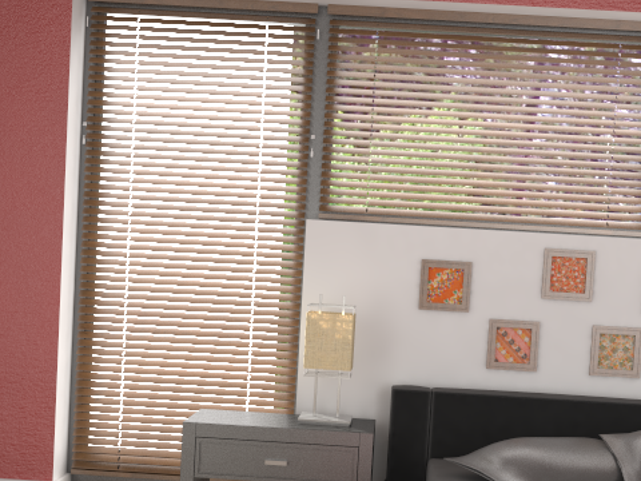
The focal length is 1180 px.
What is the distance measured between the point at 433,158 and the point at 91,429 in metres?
1.86

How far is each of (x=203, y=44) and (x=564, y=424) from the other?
219 centimetres

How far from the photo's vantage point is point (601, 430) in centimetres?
446

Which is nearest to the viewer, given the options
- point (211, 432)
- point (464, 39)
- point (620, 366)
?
point (211, 432)

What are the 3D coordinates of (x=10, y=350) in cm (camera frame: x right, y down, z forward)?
(-128, 46, 491)

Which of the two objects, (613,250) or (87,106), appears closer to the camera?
(613,250)

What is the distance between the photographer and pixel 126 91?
5147 mm

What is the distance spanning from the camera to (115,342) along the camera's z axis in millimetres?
5079

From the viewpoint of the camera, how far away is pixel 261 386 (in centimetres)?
502

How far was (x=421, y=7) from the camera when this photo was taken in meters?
4.96

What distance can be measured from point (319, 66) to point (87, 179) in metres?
1.09

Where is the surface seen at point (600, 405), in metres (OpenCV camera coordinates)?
(1.07, 0.63, 4.47)

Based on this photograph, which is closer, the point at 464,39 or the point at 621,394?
the point at 621,394

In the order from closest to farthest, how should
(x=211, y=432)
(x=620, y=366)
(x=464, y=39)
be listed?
1. (x=211, y=432)
2. (x=620, y=366)
3. (x=464, y=39)

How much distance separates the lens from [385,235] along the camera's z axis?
4.72 m

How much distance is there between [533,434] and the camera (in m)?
4.48

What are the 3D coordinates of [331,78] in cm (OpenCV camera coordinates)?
(5, -68, 507)

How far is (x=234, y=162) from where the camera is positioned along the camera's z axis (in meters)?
5.04

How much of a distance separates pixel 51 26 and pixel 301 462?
6.75 ft

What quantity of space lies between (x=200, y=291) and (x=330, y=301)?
0.63 metres

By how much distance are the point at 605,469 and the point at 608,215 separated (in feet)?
4.60

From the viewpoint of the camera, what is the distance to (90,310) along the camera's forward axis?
5.08 metres

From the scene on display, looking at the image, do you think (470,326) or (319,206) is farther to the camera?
(319,206)
